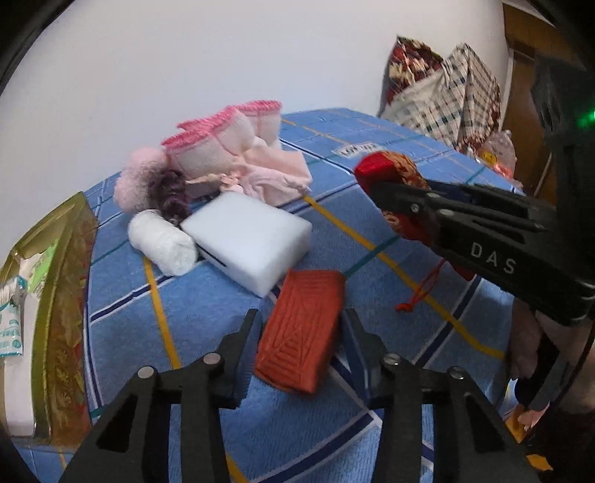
Query: distance from the spot at pixel <343, 75> to the blue checked towel at pixel <372, 145>?
Result: 371 mm
Query: how far away is the blue checked towel at pixel <372, 145> from the camera in this shot
Result: 334 mm
Query: How much further from the camera does the spot at pixel <155, 156> appear to be than the spot at pixel <153, 299>?
Result: 30 mm
Query: How far is the spot at pixel <428, 276> from me, looking through this camera?
Result: 152 mm
Query: From where this photo was taken, how far away is the spot at pixel <207, 359>?
Result: 73 mm
Query: which one is more distant the spot at pixel <418, 285> or the spot at pixel <236, 148>
Result: the spot at pixel <236, 148>
Query: Quick one: depth of the spot at pixel <343, 75>?
Result: 497 mm
Query: Work out how far the spot at pixel <155, 156> is from the spot at pixel <418, 285>.
Result: 253 mm
